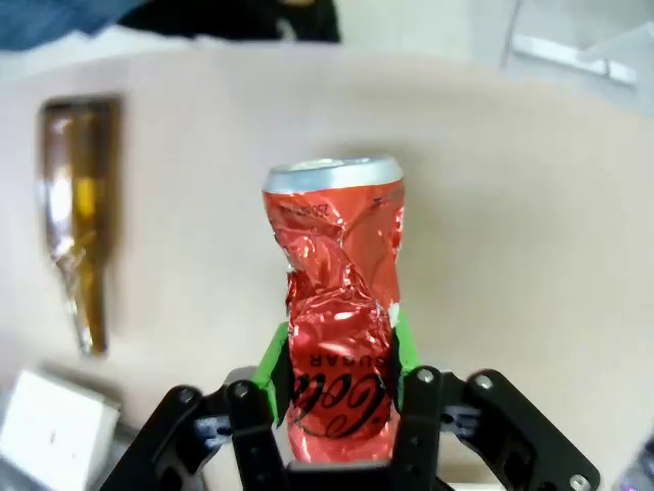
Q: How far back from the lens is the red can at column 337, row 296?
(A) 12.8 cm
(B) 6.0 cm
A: A
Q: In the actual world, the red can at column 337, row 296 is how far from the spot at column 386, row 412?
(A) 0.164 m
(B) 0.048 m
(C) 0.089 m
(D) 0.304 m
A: B
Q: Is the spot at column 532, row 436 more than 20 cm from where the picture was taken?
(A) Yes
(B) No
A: B
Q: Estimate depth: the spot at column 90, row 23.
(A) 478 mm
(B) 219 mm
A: B
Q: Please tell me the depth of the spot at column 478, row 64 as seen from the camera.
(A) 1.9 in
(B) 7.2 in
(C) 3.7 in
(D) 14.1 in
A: B
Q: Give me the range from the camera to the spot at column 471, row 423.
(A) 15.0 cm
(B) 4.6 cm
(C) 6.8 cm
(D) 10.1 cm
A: D
